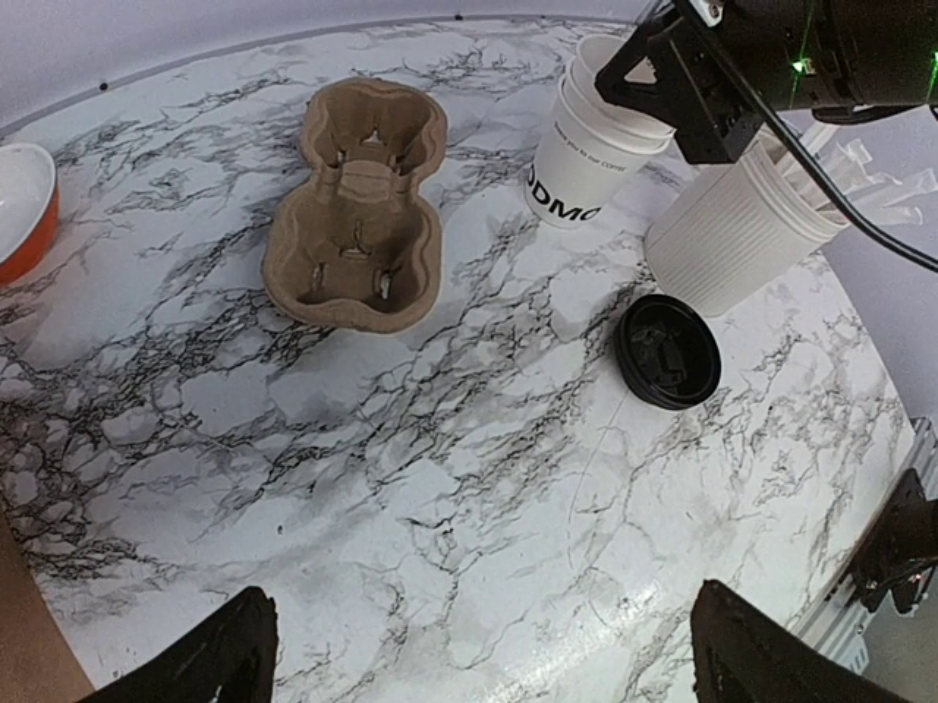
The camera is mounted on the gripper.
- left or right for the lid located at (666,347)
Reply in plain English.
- The lid located at (666,347) is positioned to the gripper's right.
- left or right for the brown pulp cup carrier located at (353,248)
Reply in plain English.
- The brown pulp cup carrier located at (353,248) is positioned to the gripper's left.
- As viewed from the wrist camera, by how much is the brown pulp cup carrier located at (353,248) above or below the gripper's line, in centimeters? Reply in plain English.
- From the hand camera's perspective, the brown pulp cup carrier located at (353,248) is offset from the gripper centerline by 2.1 cm up.
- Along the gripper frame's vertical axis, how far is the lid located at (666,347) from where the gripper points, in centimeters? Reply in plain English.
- The up/down offset of the lid located at (666,347) from the tool axis, in gripper coordinates, is 5.5 cm down.
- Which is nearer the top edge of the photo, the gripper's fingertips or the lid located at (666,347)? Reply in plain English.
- The lid located at (666,347) is closer to the top edge than the gripper's fingertips.
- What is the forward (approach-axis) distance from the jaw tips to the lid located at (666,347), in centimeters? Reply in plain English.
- In the gripper's forward direction, the gap from the tips to the lid located at (666,347) measures 27.3 cm.
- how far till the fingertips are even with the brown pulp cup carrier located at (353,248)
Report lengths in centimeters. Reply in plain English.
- To be level with the brown pulp cup carrier located at (353,248), the gripper must still advance 27.0 cm.
